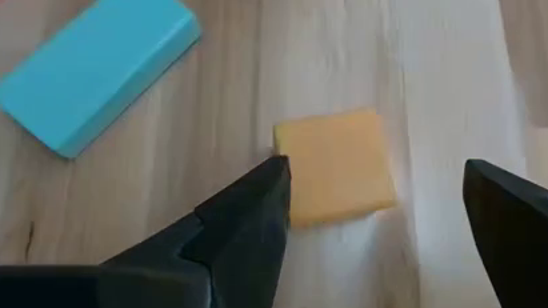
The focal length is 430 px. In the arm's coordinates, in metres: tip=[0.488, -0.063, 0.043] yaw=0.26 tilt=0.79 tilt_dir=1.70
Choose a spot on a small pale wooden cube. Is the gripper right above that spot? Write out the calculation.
Small pale wooden cube: at (331, 144)
Going straight down, the gripper lands at: (373, 184)
Offset right in the image ≈ -0.013 m
Offset up in the image ≈ 0.011 m
Image right, in the arm's axes = (cos(yaw), sin(yaw)) = (cos(0.26), sin(0.26)) = (0.966, 0.257)
Image up, in the arm's axes = (-sin(yaw), cos(yaw)) = (-0.257, 0.966)
Move = offset right × image right + offset up × image up = -0.013 × (0.966, 0.257) + 0.011 × (-0.257, 0.966) = (-0.015, 0.007) m
Target = tip + move = (0.488, -0.063) + (-0.015, 0.007) = (0.473, -0.056) m
Distance to move = √((-0.015)² + 0.007²) = 0.017 m
Lined up (within 0.02 m)? 0.017 < 0.02, so yes
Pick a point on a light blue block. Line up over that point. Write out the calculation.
Light blue block: at (74, 86)
Going straight down, the gripper lands at: (373, 184)
Offset right in the image ≈ -0.090 m
Offset up in the image ≈ 0.030 m
Image right, in the arm's axes = (cos(yaw), sin(yaw)) = (cos(0.26), sin(0.26)) = (0.966, 0.257)
Image up, in the arm's axes = (-sin(yaw), cos(yaw)) = (-0.257, 0.966)
Move = offset right × image right + offset up × image up = -0.090 × (0.966, 0.257) + 0.030 × (-0.257, 0.966) = (-0.095, 0.006) m
Target = tip + move = (0.488, -0.063) + (-0.095, 0.006) = (0.393, -0.057) m
Distance to move = √((-0.095)² + 0.006²) = 0.095 m
Already lined up (within 0.02 m)? 0.095 ≥ 0.02, so no
